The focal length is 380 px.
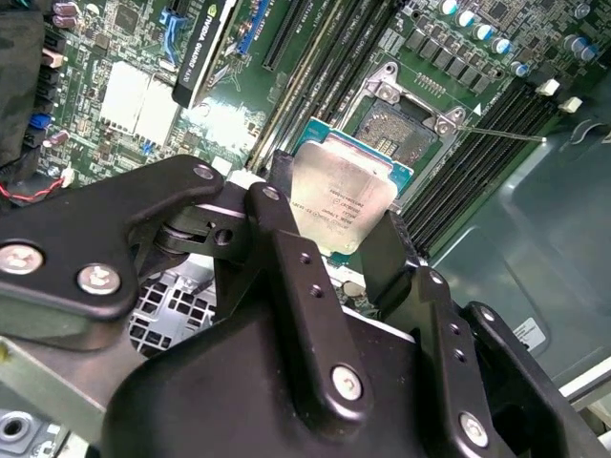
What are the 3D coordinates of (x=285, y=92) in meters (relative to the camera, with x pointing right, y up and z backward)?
(-0.012, 0.088, -0.247)

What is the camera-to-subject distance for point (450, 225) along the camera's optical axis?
0.296 metres

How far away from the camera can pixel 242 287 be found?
95 mm

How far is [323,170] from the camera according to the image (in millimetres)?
141

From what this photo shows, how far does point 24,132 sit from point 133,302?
0.242 meters

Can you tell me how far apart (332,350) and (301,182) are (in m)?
0.087

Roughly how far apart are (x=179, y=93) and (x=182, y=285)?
0.714 feet

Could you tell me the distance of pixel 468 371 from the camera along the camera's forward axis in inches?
3.22

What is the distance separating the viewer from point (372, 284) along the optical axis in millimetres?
140

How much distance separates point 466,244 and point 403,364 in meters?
0.231

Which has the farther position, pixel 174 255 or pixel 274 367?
pixel 174 255

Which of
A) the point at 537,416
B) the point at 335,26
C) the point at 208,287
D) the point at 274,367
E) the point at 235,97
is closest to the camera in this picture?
the point at 274,367

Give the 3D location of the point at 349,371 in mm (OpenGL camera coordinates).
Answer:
(8, -25, -64)

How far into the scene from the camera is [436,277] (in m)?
0.122

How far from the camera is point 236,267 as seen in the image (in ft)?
0.365

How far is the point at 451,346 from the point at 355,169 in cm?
7.4

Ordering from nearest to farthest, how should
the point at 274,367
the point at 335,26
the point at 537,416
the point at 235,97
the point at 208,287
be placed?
the point at 274,367 < the point at 537,416 < the point at 335,26 < the point at 235,97 < the point at 208,287

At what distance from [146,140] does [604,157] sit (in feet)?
0.957

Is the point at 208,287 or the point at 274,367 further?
the point at 208,287

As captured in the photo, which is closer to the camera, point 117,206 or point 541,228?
point 117,206

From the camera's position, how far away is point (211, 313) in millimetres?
351

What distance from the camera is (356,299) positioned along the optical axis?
343 millimetres

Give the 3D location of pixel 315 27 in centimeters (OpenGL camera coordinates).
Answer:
(0.7, 12.0, -22.7)
